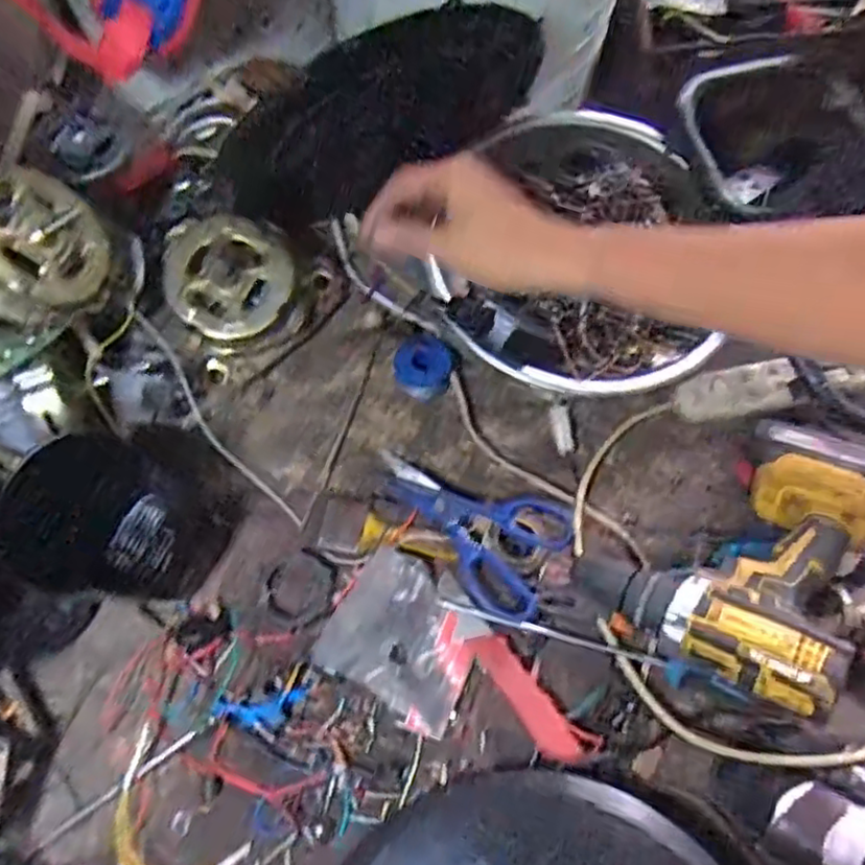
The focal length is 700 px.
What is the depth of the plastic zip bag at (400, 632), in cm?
56.3
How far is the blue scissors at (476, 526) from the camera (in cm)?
60.4
